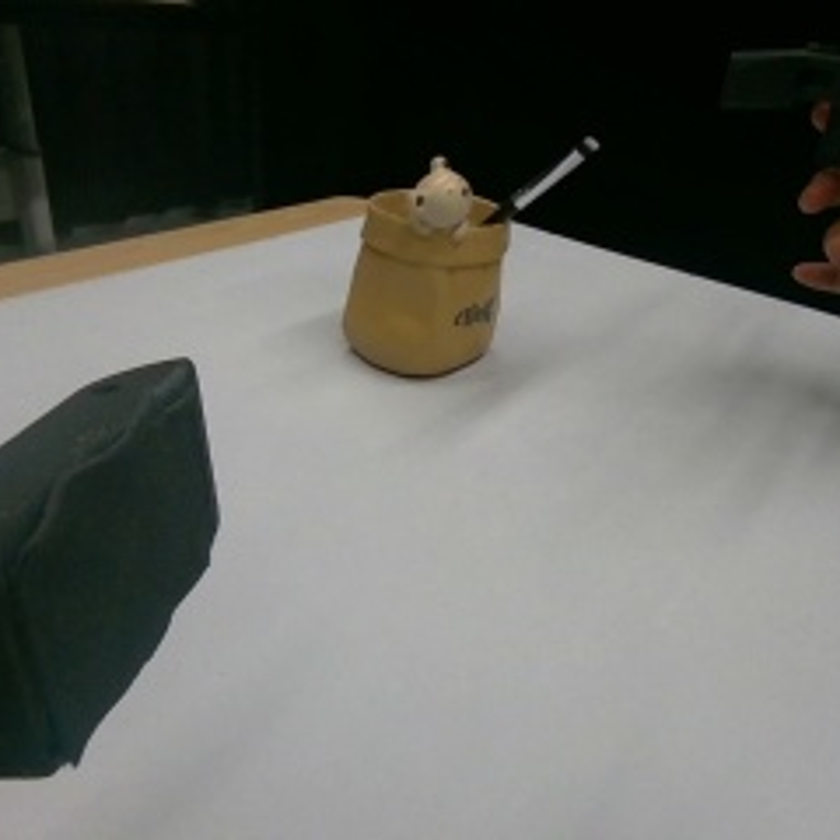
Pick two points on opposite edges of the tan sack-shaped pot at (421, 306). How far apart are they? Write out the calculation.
Actual size ~ 7.2 cm
Edges: (355, 276), (498, 293)
Size in the image = sqrt((498 - 355)**2 + (293 - 276)**2) = 144 px
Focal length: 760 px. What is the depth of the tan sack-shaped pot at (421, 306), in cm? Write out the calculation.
Distance from the camera = focal length * actual size / size in the image = 760 * 7.2 / 144 = 38.0 cm
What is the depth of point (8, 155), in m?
1.619
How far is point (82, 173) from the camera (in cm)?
213.7
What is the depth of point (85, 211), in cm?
218.5
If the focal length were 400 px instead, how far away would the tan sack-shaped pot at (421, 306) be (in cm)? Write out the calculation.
Distance from the camera = focal length * actual size / size in the image = 400 * 7.2 / 144 = 20.0 cm
